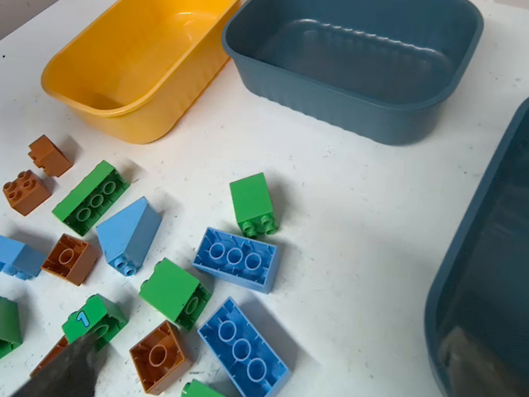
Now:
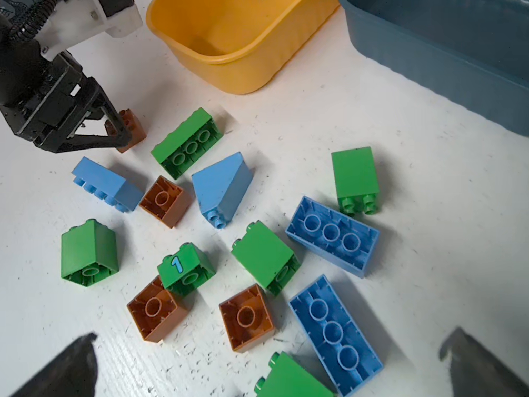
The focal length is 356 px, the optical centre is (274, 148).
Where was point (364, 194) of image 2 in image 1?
[260, 215]
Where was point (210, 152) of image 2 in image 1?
[118, 203]
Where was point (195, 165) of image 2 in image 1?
[101, 217]
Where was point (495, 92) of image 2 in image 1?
[357, 111]
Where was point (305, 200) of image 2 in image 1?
[209, 231]
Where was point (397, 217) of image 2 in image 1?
[294, 231]
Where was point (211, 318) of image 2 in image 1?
[125, 368]
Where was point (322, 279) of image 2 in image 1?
[229, 301]
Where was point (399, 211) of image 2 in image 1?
[296, 226]
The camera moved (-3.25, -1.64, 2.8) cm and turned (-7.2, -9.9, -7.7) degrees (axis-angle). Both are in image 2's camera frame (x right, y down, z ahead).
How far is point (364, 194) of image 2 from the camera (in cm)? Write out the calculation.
Same point in image 1: (260, 215)
Lens distortion: small
Corrected for the turn = (260, 215) rotated by (7.2, 9.9, 7.7) degrees = (316, 171)
Disparity in x = 316 − 364 = -48 px
Pixels from centre = 316 − 274 = 42 px
Depth = (focal length × move right − pixels from centre × move ahead) / disparity = (356 × (-3.25) − 42 × 2.8) / (-48) = (-1157 − 117.6) / (-48) = -1274.6 / (-48) = 26.6 cm
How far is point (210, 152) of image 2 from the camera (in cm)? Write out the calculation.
Same point in image 1: (118, 203)
Lens distortion: small
Corrected for the turn = (118, 203) rotated by (7.2, 9.9, 7.7) degrees = (185, 140)
Disparity in x = 185 − 210 = -25 px
Pixels from centre = 185 − 274 = -89 px
Depth = (focal length × move right − pixels from centre × move ahead) / disparity = (356 × (-3.25) − (-89) × 2.8) / (-25) = (-1157 − (-249.2)) / (-25) = -907.8 / (-25) = 36.3 cm
